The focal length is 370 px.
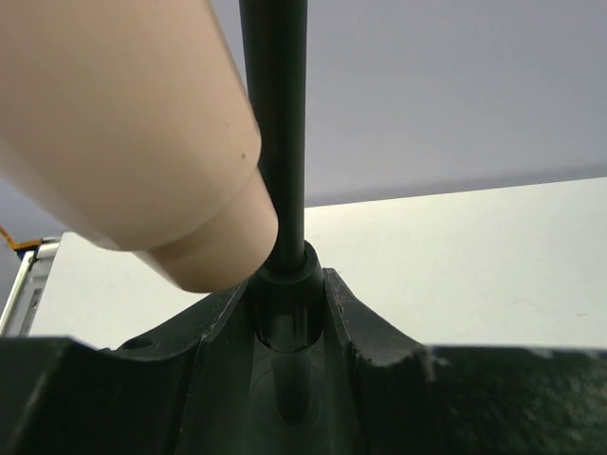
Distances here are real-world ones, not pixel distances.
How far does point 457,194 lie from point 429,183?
0.043m

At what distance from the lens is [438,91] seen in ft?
1.353

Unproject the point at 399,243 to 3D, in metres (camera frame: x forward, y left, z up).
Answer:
(0.459, -0.121, -0.014)

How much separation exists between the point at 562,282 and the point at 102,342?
503mm

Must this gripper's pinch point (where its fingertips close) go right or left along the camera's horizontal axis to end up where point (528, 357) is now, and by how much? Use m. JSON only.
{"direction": "right", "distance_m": 0.025}

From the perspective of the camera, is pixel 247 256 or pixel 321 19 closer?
pixel 247 256

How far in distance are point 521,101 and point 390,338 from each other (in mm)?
475

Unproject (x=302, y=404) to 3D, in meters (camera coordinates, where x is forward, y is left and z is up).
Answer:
(0.174, 0.000, -0.081)

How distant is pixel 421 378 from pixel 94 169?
0.044 metres

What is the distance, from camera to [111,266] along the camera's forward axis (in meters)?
0.428

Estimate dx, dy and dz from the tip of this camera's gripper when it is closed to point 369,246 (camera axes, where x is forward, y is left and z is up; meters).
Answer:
(0.306, -0.088, -0.001)

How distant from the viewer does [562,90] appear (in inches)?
17.43

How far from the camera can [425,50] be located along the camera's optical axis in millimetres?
375

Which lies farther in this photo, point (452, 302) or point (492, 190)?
point (492, 190)

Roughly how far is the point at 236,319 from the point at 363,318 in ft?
0.107

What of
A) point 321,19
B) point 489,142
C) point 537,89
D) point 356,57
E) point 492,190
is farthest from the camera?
point 492,190

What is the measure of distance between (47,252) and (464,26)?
1.742ft

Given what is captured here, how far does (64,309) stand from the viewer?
1.278 feet

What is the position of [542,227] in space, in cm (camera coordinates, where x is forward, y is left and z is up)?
(48.1, -31.3, 0.5)

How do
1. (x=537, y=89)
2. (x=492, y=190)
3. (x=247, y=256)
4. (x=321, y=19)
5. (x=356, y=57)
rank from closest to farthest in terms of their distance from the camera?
(x=247, y=256) → (x=321, y=19) → (x=356, y=57) → (x=537, y=89) → (x=492, y=190)

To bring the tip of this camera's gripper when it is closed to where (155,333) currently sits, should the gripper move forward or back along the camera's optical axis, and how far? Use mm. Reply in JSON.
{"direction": "back", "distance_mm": 68}

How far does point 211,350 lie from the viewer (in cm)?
7.2

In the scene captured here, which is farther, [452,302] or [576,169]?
[576,169]

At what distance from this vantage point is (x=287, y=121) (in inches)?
2.90

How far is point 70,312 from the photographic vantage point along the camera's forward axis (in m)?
0.388

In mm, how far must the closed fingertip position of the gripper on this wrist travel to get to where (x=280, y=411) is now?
85

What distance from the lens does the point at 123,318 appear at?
1.260 ft
